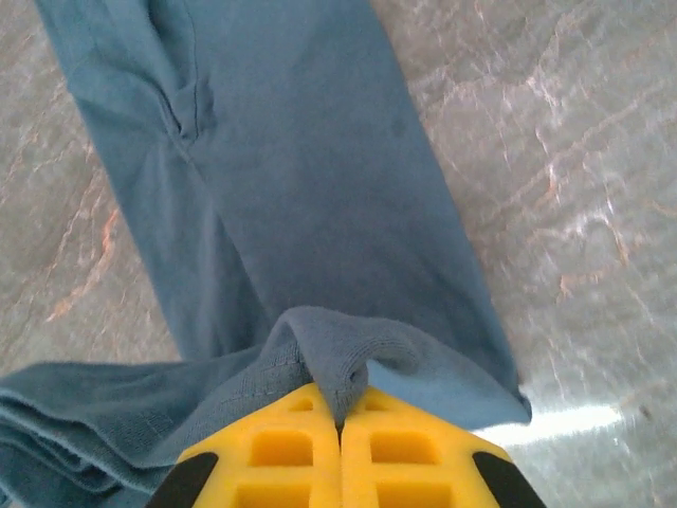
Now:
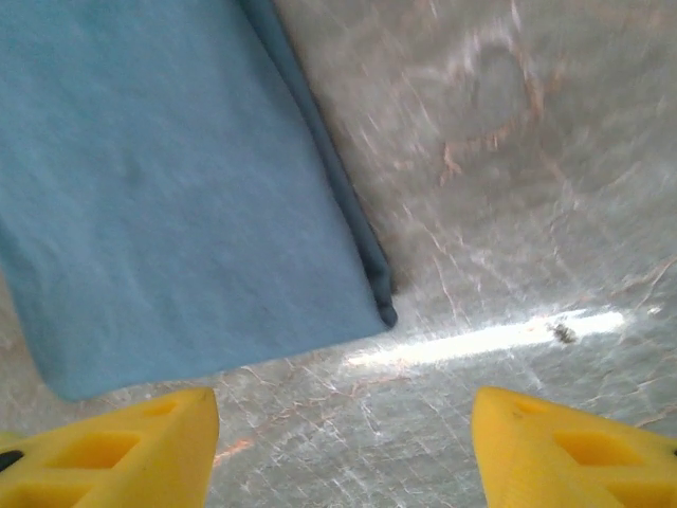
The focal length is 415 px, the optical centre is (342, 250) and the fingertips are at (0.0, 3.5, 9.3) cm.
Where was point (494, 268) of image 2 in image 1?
[593, 361]
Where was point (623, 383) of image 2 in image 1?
out of view
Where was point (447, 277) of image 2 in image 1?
[558, 366]
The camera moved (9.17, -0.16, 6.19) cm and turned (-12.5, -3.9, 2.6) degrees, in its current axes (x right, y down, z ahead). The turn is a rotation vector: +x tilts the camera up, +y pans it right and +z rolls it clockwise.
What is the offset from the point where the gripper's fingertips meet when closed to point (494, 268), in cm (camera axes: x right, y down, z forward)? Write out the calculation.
Same point in image 1: (593, 361)
Lens distortion: small
Without the rotation = (593, 361) rotated by (12.5, 3.9, -2.6) degrees = (627, 259)
Disparity in x = 627 - 494 = 133 px
Pixels from centre = 627 - 342 = 285 px
Depth = (focal length × move right - pixels from centre × move ahead) / disparity = (415 × 9.17 - 285 × 6.19) / 133 = (3805.55 - 1764.15) / 133 = 2041.4 / 133 = 15.3 cm
Right of the camera = (x - centre x) × depth / focal length = (494 - 342) × 15.3 / 415 = 5.6 cm
Down from the camera = (y - centre y) × depth / focal length = (268 - 250) × 15.3 / 415 = 0.7 cm
Offset = (right, down, depth) - fingertips = (5.6, 0.7, 15.3) - (0.0, 3.5, 9.3) = (5.6, -2.8, 6.0) cm
Between the fingers? no
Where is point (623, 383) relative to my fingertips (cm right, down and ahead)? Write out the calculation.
Same point in image 1: out of view, so can't triangulate
Depth ≈ 14.6 cm
Right of the camera = (x - centre x) × depth / focal length = (623 - 342) × 14.6 / 415 = 9.9 cm
Down from the camera = (y - centre y) × depth / focal length = (383 - 250) × 14.6 / 415 = 4.7 cm
Offset = (right, down, depth) - fingertips = (9.9, 4.7, 14.6) - (0.0, 3.5, 9.3) = (9.9, 1.2, 5.3) cm
Between the fingers? no
